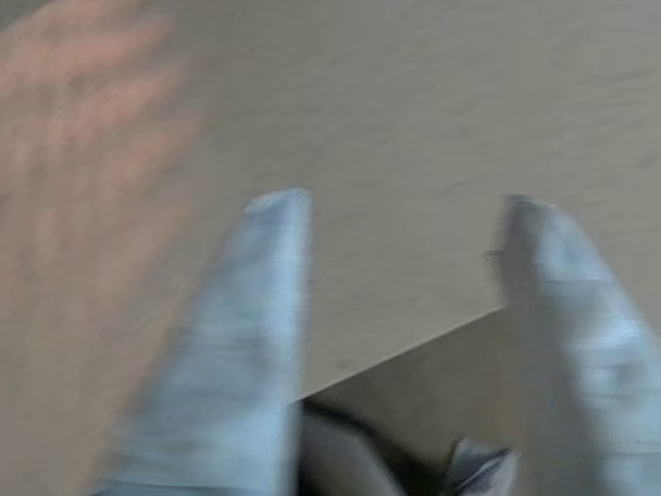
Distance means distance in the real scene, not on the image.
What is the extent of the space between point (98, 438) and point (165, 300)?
76 mm

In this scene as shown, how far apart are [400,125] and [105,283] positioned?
0.16 meters

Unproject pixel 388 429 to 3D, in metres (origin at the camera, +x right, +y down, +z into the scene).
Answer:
(0.027, 0.085, 0.328)

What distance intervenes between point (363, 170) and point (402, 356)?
0.09 metres

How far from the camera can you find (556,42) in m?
0.31

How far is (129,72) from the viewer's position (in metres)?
0.34

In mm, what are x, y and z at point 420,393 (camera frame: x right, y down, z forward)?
(42, 67, 325)

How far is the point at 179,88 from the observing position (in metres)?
0.34

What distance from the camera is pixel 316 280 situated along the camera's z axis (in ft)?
1.08

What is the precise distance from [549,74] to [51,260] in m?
0.25

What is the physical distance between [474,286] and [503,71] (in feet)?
0.32

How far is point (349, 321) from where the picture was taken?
325 millimetres

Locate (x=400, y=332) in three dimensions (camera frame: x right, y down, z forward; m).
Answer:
(0.032, 0.039, 0.323)

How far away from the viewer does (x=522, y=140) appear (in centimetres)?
31.3

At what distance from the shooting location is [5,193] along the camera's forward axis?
1.138ft

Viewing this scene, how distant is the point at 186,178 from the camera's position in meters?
0.34

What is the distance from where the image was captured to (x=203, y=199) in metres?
0.33

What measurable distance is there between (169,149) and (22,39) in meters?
0.09
